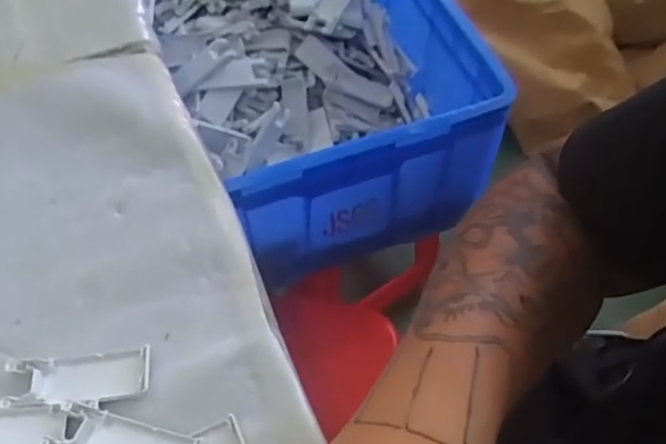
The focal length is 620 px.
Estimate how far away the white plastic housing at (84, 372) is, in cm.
46.8
